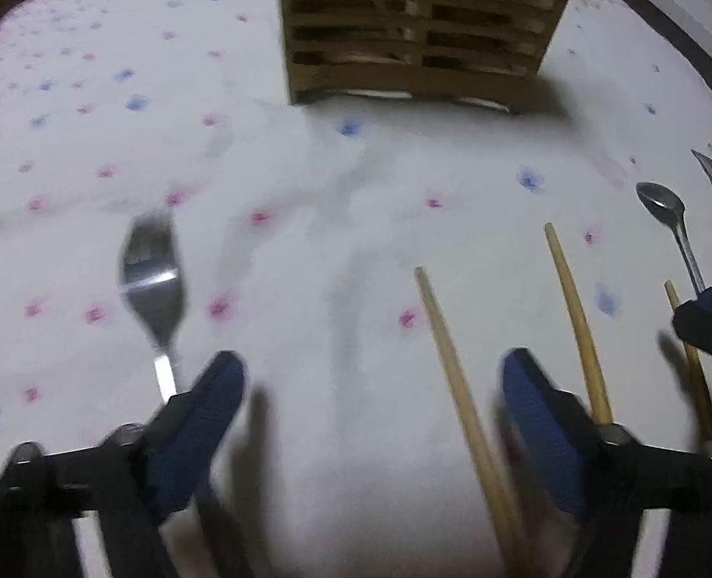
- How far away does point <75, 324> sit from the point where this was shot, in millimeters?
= 141
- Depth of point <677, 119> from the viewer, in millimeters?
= 234
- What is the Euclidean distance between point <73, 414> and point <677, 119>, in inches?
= 17.4
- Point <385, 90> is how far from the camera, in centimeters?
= 20.3
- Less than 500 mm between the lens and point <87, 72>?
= Yes.
